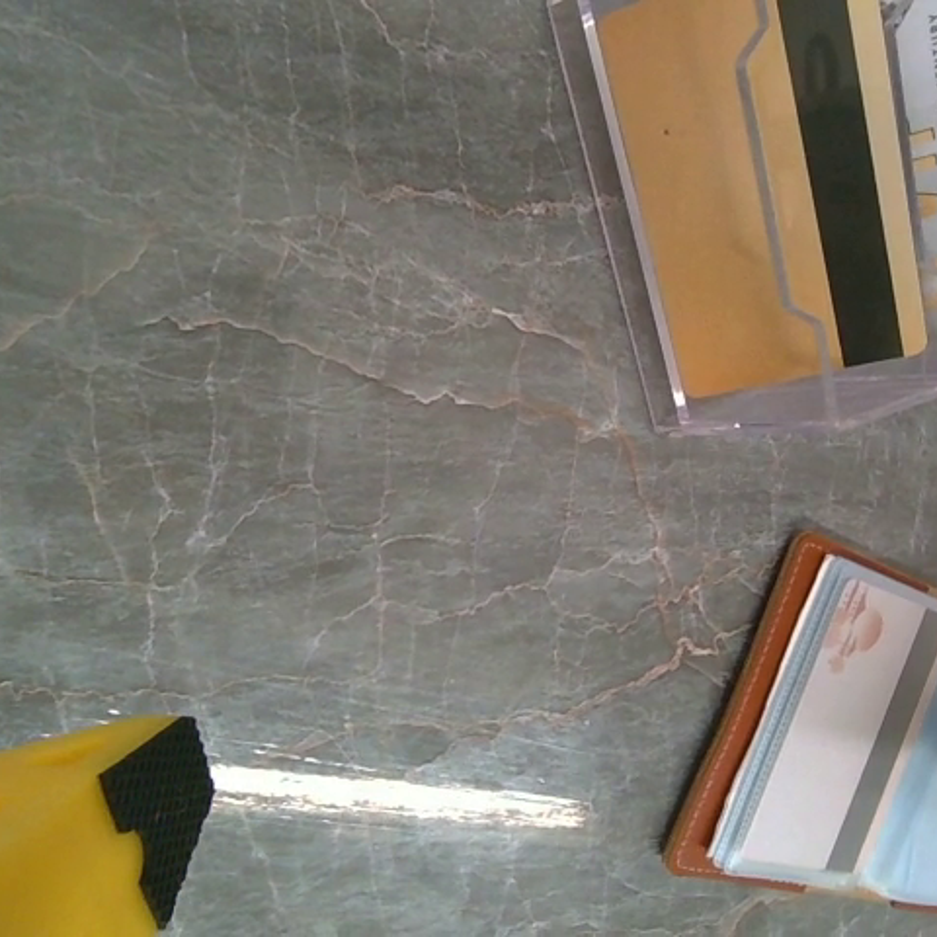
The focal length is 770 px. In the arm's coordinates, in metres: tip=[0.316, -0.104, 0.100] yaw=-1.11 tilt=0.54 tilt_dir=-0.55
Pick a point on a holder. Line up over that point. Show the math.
Holder: pixel (875, 740)
Where the gripper would land: (401, 564)
Offset right in the picture: about 0.138 m
Offset up in the picture: about -0.073 m
Picture right, in the arm's axes = (cos(yaw), sin(yaw)) = (cos(-1.11), sin(-1.11)) = (0.445, -0.896)
Picture up, in the arm's axes = (-sin(yaw), cos(yaw)) = (0.896, 0.445)
Move = offset right * picture right + offset up * picture up = 0.138 * (0.445, -0.896) + (-0.073) * (0.896, 0.445) = (-0.004, -0.156) m
New position = tip + move = (0.316, -0.104) + (-0.004, -0.156) = (0.312, -0.260) m
Distance to move = sqrt((-0.004)^2 + (-0.156)^2) = 0.156 m
Lined up before the move (within 0.02 m)? 0.156 >= 0.02, so no
